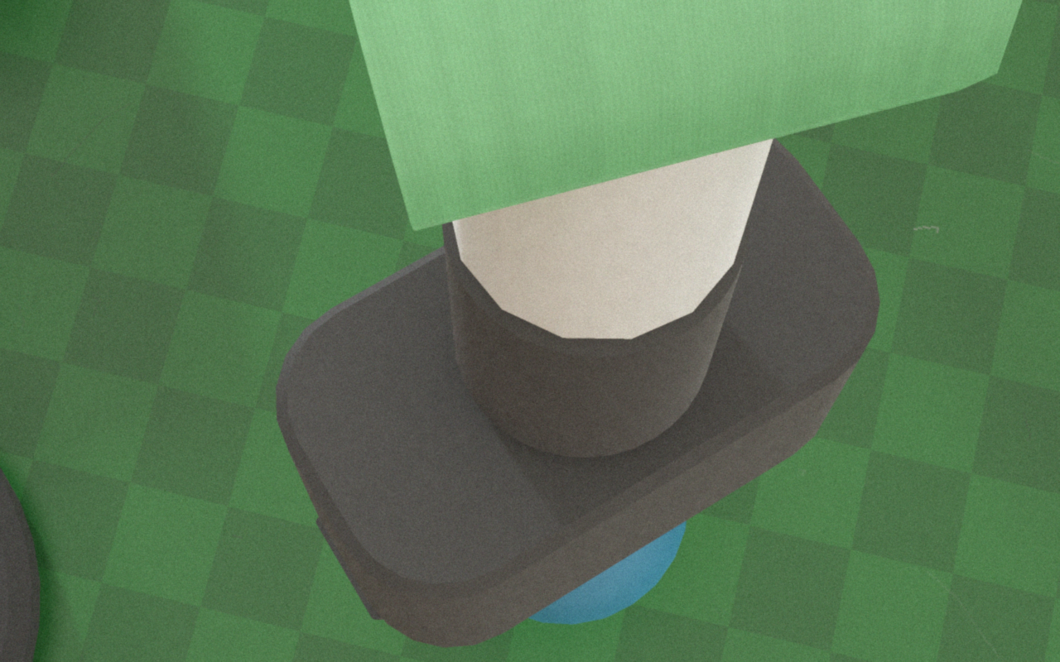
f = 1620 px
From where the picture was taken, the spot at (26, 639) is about 46.0 cm away.
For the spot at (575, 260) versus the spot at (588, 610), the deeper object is the spot at (588, 610).
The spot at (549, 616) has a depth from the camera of 36.1 cm.
